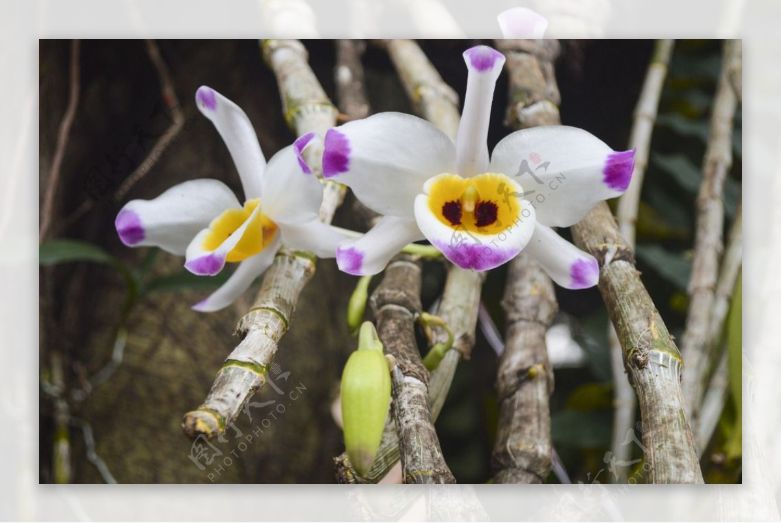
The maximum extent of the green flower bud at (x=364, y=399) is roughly 0.030 metres.
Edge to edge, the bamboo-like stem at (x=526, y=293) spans 0.011 metres.
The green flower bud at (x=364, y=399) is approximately 0.010 metres in width.
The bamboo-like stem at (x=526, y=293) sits 0.285 metres from the camera.
